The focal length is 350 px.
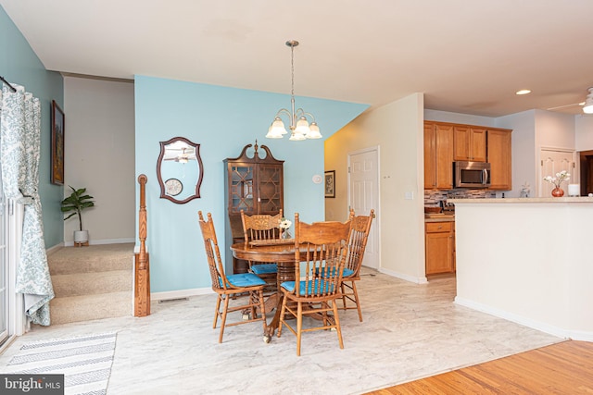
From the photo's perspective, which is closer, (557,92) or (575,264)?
(575,264)

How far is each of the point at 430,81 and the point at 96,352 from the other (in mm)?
4593

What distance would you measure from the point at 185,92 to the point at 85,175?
224cm

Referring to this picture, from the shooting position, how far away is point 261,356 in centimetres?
262

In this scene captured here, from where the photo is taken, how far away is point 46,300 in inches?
124

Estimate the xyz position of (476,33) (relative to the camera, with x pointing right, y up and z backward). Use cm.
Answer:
(163, 149, -318)

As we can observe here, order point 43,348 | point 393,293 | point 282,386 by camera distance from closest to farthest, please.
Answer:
point 282,386
point 43,348
point 393,293

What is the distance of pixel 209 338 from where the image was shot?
2.99 meters

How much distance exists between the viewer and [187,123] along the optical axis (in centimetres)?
442

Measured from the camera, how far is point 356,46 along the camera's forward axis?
341cm

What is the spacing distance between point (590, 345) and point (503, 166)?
400cm

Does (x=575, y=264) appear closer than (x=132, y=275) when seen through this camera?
Yes

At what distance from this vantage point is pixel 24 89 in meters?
2.98

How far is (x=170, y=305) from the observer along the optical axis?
395 centimetres

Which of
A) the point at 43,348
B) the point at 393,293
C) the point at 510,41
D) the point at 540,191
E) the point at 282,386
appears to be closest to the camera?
the point at 282,386

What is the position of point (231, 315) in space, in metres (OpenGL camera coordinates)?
(-0.67, -1.21, -3.57)

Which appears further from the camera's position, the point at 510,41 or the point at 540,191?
the point at 540,191

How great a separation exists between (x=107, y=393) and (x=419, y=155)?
4.44m

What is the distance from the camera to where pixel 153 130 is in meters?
4.25

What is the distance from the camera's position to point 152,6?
270 centimetres

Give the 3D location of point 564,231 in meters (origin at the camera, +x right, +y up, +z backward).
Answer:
(2.30, -0.29, -3.00)

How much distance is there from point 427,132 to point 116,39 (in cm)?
434

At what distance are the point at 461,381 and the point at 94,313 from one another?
11.0 ft
